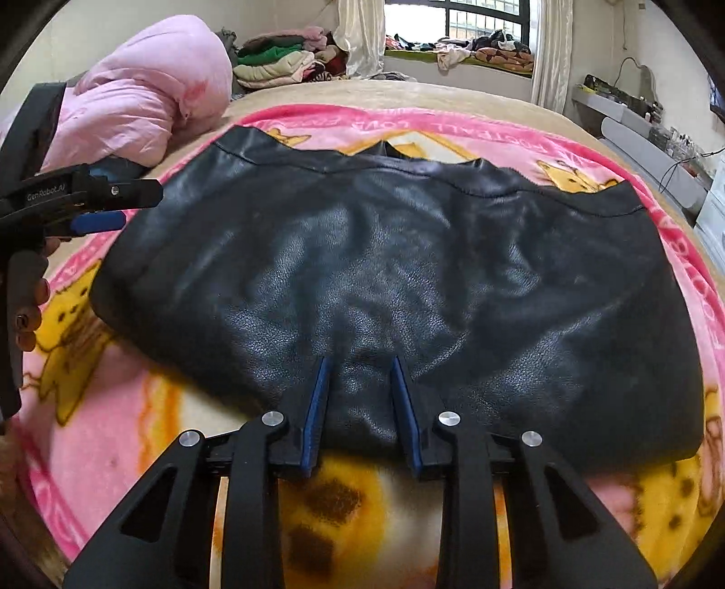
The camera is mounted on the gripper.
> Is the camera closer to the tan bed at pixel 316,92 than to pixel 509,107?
No
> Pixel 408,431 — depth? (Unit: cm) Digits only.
7.7
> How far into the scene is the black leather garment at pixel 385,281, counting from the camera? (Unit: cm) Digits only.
14.4
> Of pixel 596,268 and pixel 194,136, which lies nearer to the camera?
pixel 596,268
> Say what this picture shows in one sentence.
A black leather-like garment is spread out on a pink patterned blanket on a bed, with gripper jaws in front of it.
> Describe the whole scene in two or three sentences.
A black leather-like garment lies flat on a pink and yellow blanket with animal designs, on top of a bed. Two gripper jaws with blue inner pads reach in from the bottom, and a hand holds another black device at the left. Behind them are a bundle of pink bedding, a pile of folded clothes, and a window with pale curtains and more clothes on its sill.
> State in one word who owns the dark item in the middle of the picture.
Unknown
